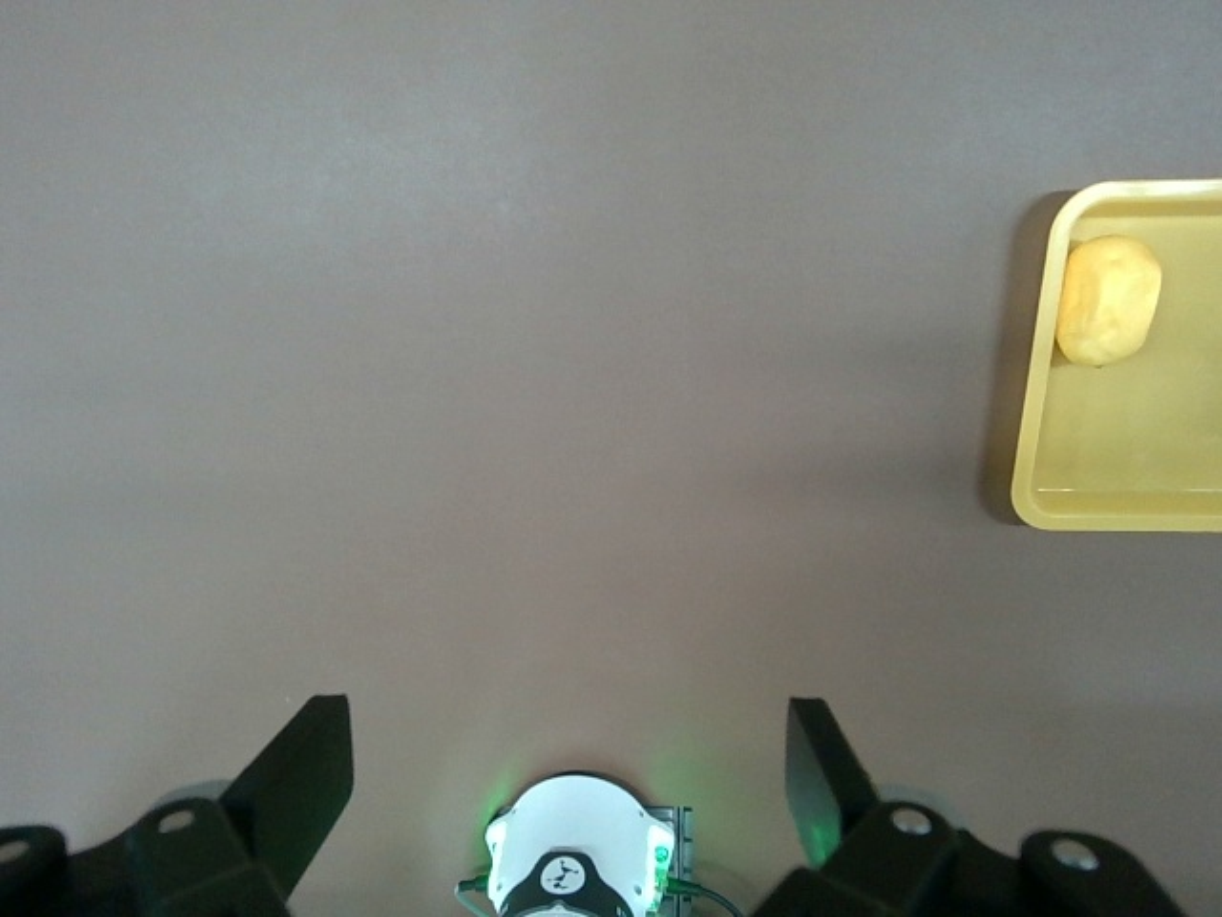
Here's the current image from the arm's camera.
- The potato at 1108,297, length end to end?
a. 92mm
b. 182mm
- a.
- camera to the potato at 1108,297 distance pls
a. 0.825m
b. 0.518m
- b.
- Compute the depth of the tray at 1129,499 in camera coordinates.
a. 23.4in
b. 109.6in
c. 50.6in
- a.
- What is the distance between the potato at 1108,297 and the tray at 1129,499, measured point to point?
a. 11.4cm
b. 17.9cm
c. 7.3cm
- b.
